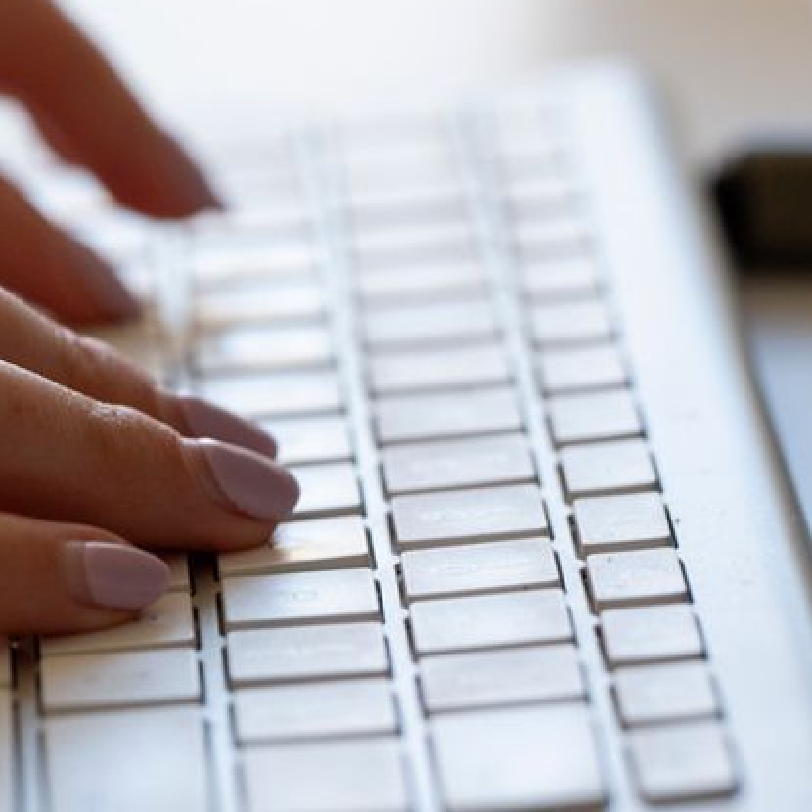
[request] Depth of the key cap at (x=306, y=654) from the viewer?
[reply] It's roughly 35.4 centimetres from the lens.
